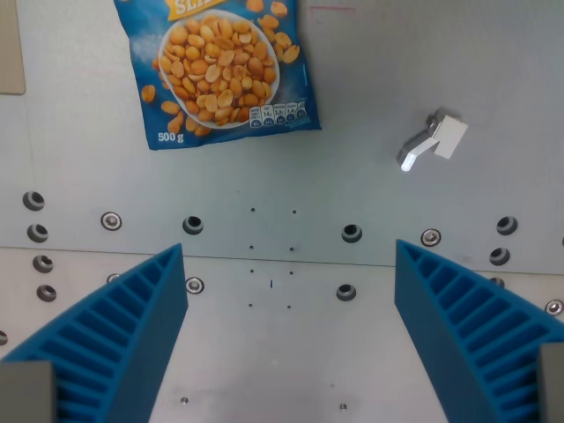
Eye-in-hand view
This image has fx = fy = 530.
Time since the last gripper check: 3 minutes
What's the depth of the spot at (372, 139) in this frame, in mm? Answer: 441
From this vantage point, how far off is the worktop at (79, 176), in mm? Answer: 454
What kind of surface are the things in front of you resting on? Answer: They are resting on a pale grey, flat surface with rows of holes in it.
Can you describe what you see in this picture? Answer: I see a blue bag of peanuts and a small white and metallic object on a pale surface dotted with holes, with my two blue gripper fingers at the lower edges.
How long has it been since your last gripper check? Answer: It has been 3 minutes since my last gripper check.
